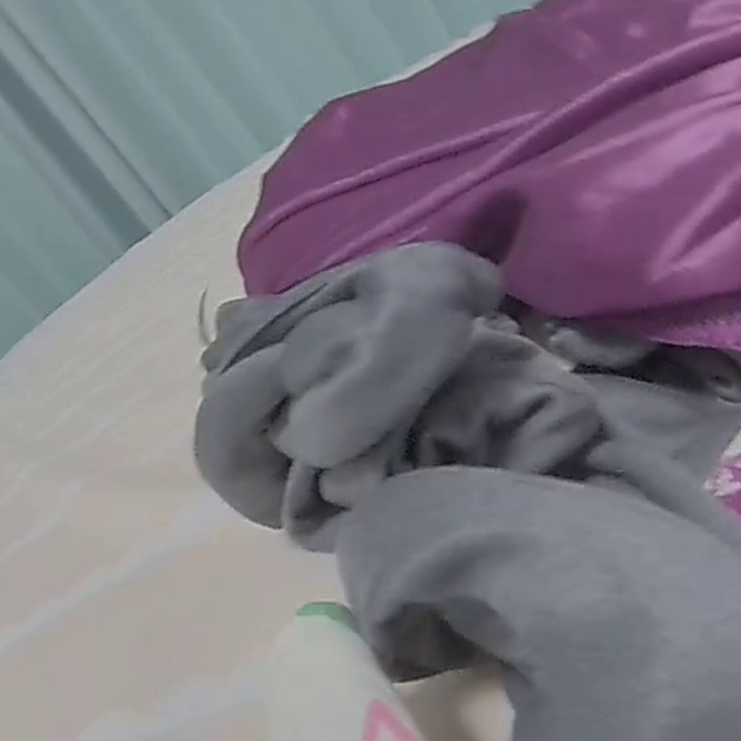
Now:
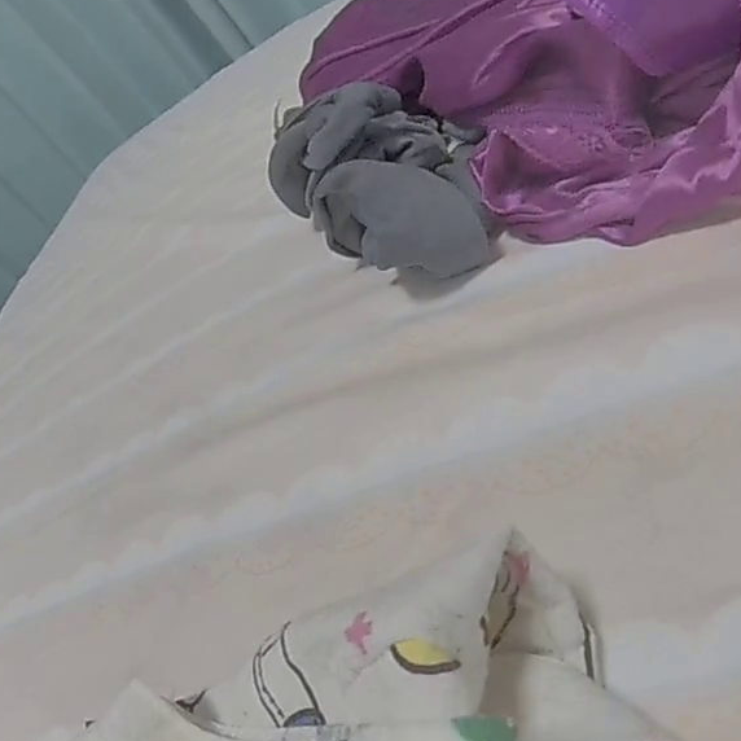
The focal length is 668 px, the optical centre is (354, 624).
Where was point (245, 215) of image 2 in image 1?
[148, 480]
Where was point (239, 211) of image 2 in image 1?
[140, 470]
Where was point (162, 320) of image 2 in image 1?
[30, 685]
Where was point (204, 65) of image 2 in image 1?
[118, 237]
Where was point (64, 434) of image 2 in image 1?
out of view
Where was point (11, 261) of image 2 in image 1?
out of view
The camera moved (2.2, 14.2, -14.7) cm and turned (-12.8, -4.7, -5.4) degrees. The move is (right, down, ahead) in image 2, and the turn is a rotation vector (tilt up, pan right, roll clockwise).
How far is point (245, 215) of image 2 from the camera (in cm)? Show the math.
In image 1: (148, 480)
Lens distortion: too large to triangulate
Depth by eye ≈ 38.9 cm
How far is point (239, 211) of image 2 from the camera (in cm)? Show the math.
In image 1: (140, 470)
Lens distortion: too large to triangulate
Depth by eye ≈ 40.2 cm
